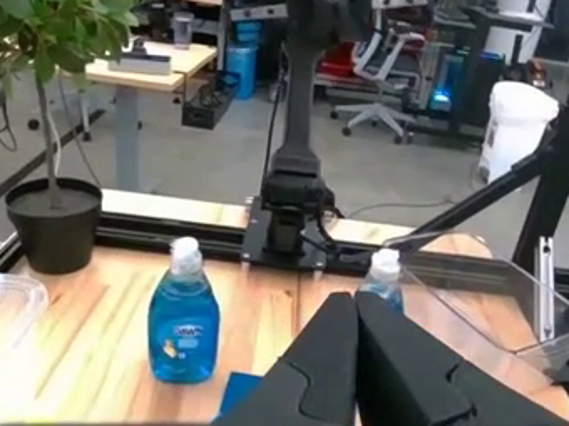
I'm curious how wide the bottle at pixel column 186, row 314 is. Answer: 6.9 cm.
